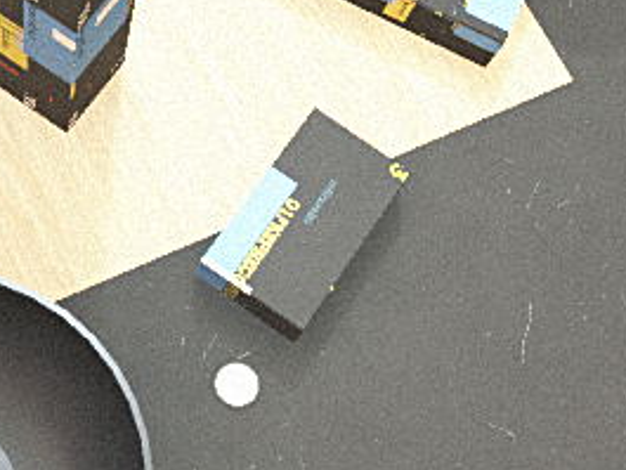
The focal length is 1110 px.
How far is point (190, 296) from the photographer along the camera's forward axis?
0.55 metres

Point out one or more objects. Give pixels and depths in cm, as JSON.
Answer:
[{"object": "box", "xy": [303, 225], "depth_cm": 55.5}, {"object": "coin", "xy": [237, 383], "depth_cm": 54.0}]

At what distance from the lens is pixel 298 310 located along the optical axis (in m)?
0.54

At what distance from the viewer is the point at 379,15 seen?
2.076 ft

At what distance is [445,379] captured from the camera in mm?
570
